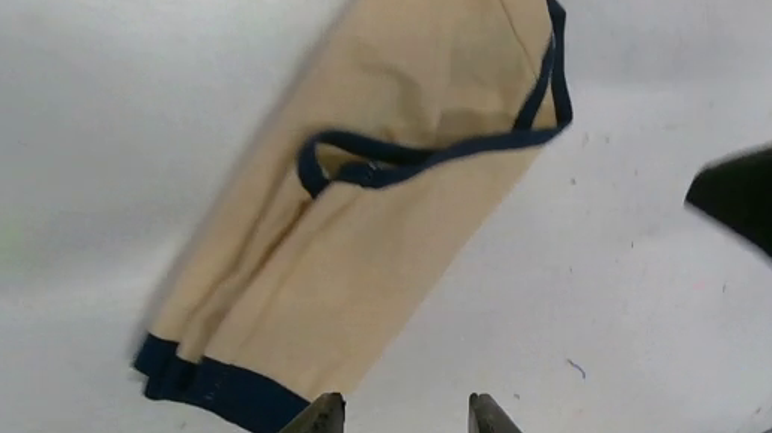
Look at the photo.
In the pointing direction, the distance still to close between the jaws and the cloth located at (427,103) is 5 in.
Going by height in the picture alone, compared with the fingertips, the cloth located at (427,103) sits higher.
